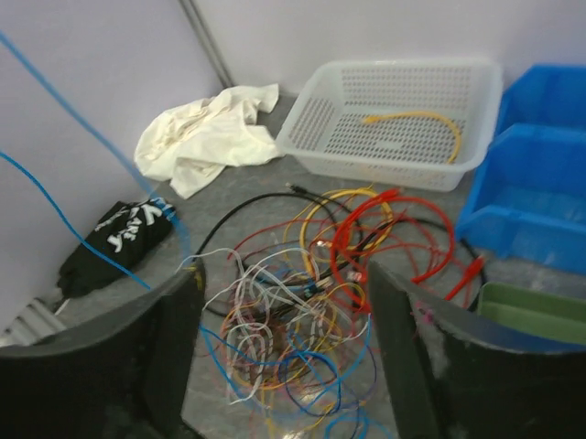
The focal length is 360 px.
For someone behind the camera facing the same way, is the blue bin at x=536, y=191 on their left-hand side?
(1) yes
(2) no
2

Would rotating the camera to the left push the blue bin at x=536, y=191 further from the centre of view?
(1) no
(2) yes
2

